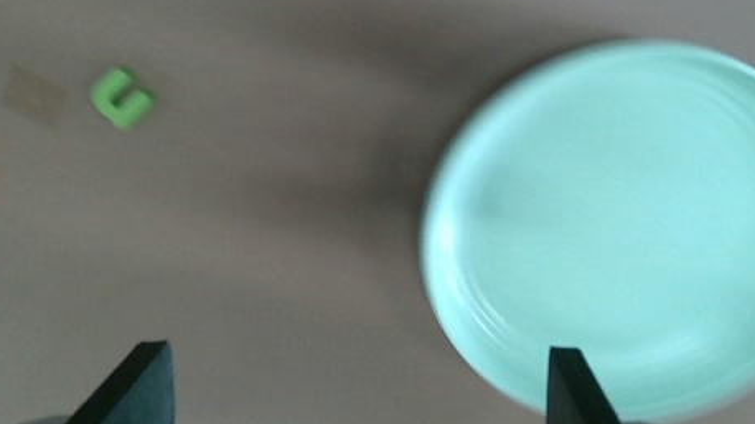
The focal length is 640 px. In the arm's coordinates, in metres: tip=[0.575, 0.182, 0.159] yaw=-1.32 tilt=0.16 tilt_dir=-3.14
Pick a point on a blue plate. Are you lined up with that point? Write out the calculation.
Blue plate: at (640, 207)
Spot straight below the gripper: (395, 160)
Offset right in the image ~ 0.122 m
Offset up in the image ~ -0.024 m
Image right, in the arm's axes = (cos(yaw), sin(yaw)) = (cos(-1.32), sin(-1.32)) = (0.248, -0.969)
Image up, in the arm's axes = (-sin(yaw), cos(yaw)) = (0.969, 0.248)
Move = offset right * image right + offset up * image up = 0.122 * (0.248, -0.969) + (-0.024) * (0.969, 0.248) = (0.007, -0.124) m
Goal = tip + move = (0.575, 0.182) + (0.007, -0.124) = (0.582, 0.058) m
Distance to move = sqrt(0.007**2 + (-0.124)**2) = 0.124 m
Lined up (within 0.02 m)? 0.124 >= 0.02, so no
